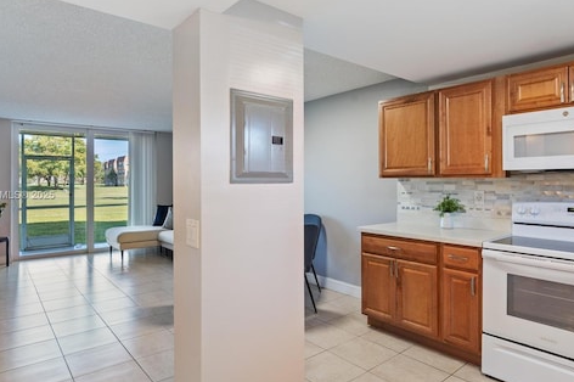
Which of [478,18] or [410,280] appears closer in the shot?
[478,18]

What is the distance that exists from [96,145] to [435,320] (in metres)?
6.53

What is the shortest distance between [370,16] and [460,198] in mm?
1893

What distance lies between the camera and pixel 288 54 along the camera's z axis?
6.50 ft

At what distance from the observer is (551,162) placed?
2481 mm

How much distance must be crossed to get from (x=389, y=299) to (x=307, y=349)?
0.79 m

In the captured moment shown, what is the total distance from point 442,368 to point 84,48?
357 centimetres

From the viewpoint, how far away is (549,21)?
2.17 meters

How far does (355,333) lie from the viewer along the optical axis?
10.6 feet

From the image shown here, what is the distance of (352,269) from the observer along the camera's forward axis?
4290 mm

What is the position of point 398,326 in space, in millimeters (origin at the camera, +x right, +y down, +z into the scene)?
(923, 1124, 3089)

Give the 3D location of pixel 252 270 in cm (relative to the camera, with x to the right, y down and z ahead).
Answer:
(-17, 39, 184)

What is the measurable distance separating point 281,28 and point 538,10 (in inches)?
55.1

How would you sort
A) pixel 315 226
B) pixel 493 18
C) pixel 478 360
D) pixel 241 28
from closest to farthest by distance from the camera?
1. pixel 241 28
2. pixel 493 18
3. pixel 478 360
4. pixel 315 226

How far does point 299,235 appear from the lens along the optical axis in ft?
6.71

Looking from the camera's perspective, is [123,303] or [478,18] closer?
[478,18]

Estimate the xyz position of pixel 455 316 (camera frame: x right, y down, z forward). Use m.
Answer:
(1.21, 0.90, 2.67)

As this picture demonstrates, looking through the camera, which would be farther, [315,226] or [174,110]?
[315,226]

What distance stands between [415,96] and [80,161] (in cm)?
605

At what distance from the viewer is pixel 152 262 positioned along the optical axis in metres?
6.22

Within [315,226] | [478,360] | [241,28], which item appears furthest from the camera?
[315,226]

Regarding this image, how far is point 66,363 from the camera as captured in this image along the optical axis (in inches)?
107

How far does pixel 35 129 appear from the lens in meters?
6.49
